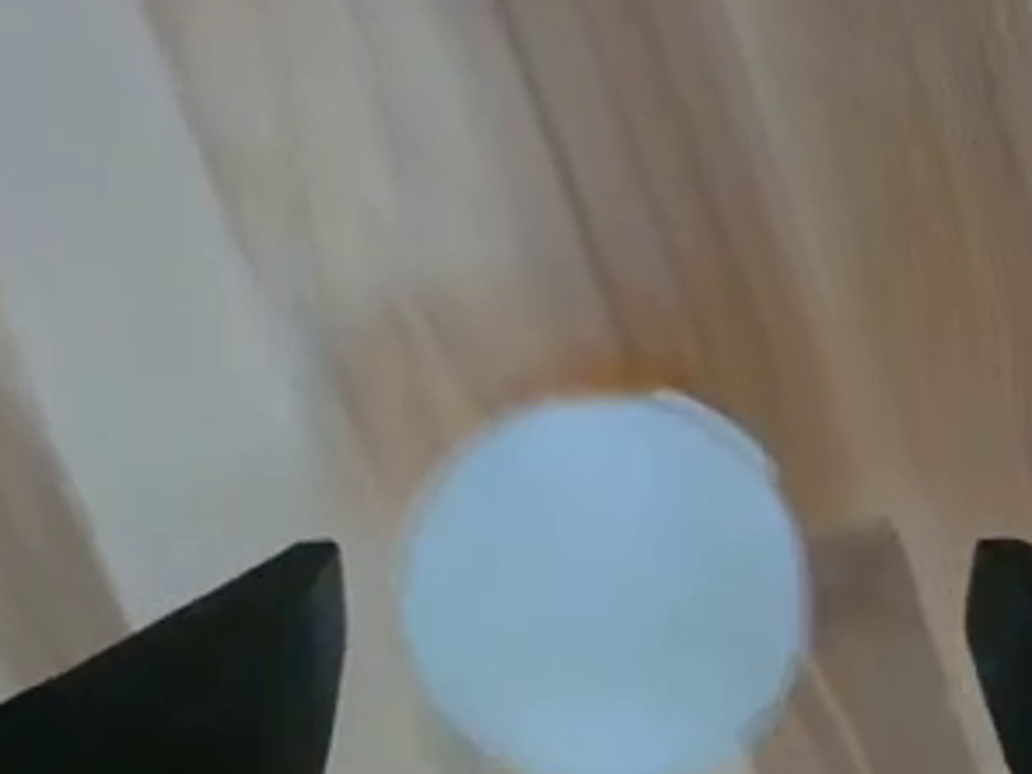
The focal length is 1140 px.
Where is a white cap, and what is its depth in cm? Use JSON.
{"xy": [606, 548], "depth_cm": 12.4}
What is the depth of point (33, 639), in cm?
20.2
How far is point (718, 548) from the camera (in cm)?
12.3
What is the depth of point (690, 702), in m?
0.126
